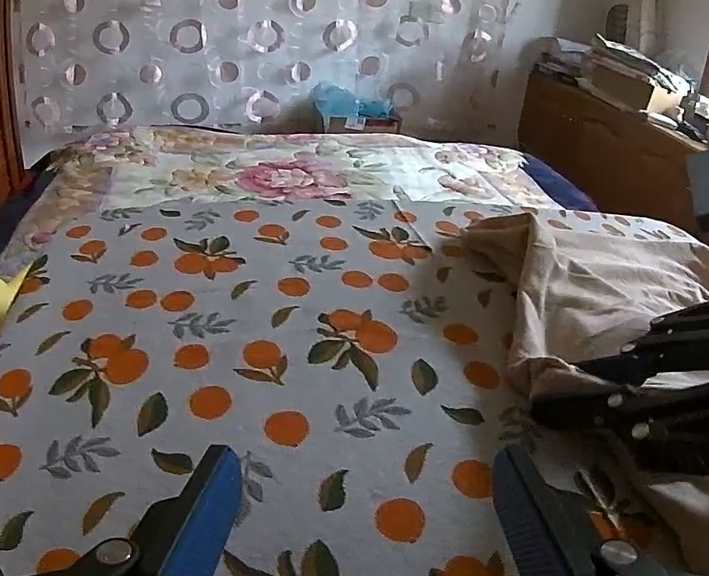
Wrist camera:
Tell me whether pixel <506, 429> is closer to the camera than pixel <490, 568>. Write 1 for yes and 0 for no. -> 0
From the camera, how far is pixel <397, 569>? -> 0.159 metres.
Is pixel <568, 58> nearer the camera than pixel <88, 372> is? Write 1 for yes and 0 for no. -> 0
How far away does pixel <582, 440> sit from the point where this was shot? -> 0.221 metres.
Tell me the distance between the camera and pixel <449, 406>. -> 0.233 metres.
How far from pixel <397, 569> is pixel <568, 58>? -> 2.293 metres.
